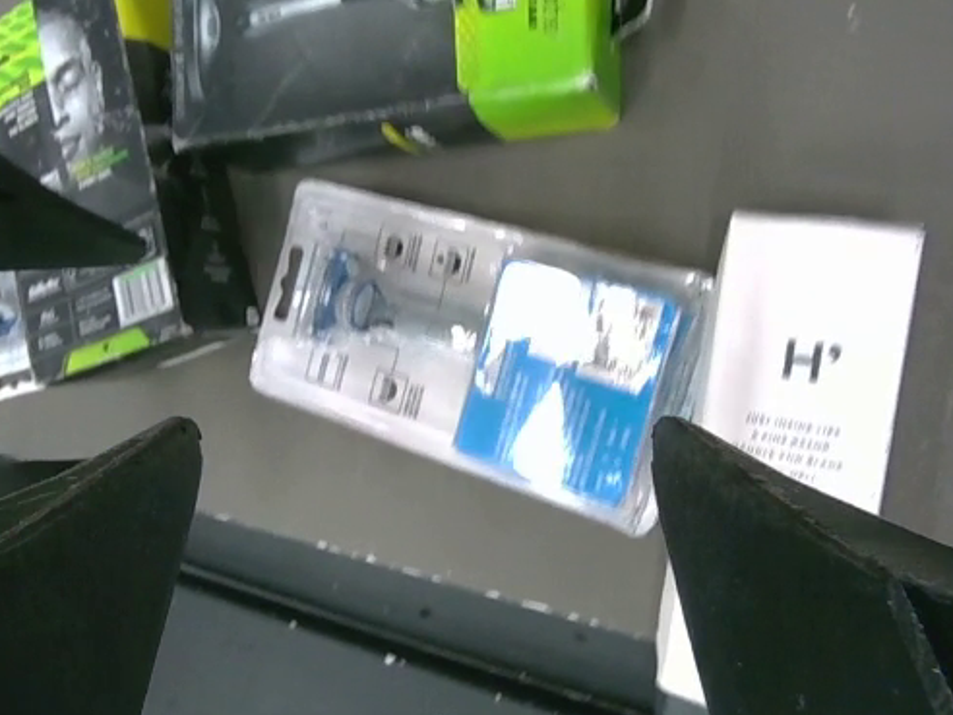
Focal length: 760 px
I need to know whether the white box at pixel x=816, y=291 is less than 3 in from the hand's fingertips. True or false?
False.
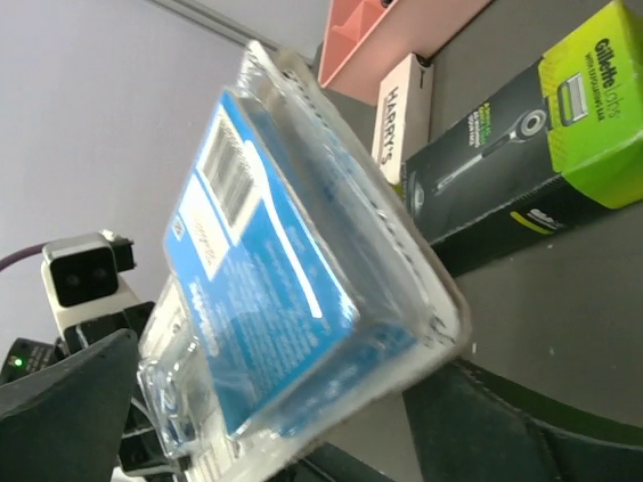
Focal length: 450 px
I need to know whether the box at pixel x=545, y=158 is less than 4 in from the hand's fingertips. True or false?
False.
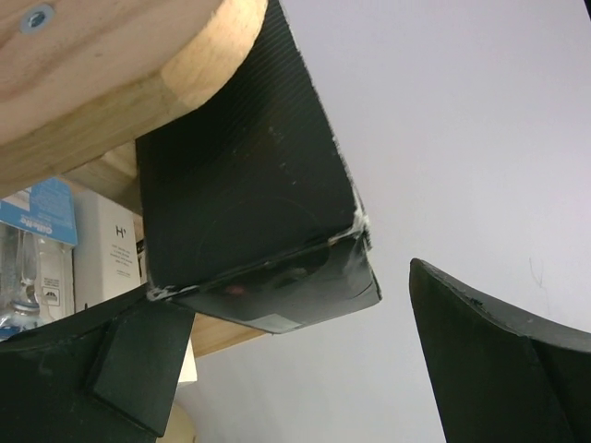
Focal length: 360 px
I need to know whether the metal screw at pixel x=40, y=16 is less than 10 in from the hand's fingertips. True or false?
True.
